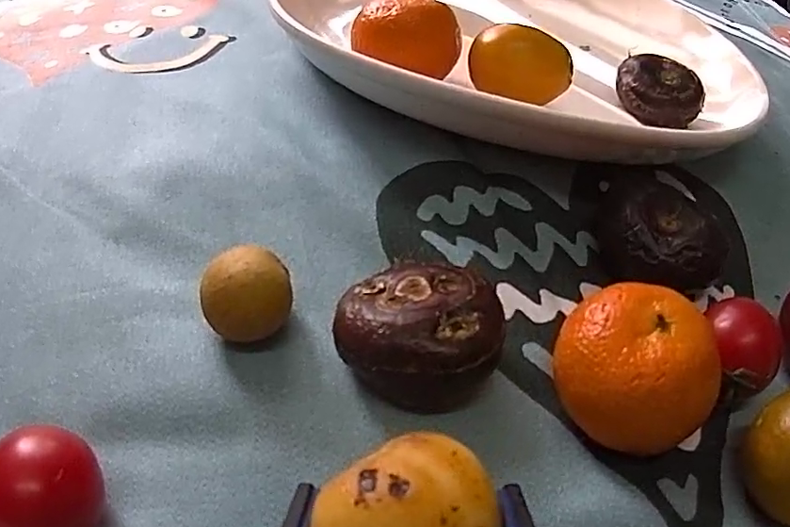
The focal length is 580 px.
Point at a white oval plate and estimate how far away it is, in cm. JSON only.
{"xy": [701, 35], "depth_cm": 28.1}
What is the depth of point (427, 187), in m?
0.198
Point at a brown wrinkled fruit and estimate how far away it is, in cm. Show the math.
Pixel: (421, 334)
Edges: (332, 336), (503, 336)
Span in the image = 503 − 332 = 171 px
Real span ≈ 4.1 cm
Distance from the camera = focal length × real span / span in the image = 580 × 4.1 / 171 = 13.9 cm
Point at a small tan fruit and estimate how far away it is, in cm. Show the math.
Pixel: (245, 292)
Edges: (237, 245), (254, 343)
Span in the image = √((254 − 237)² + (343 − 245)²) = 99 px
Real span ≈ 2.6 cm
Distance from the camera = focal length × real span / span in the image = 580 × 2.6 / 99 = 15.2 cm
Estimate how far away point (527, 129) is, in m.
0.181
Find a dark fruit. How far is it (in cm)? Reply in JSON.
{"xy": [663, 234], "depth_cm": 17.3}
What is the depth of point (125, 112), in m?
0.212
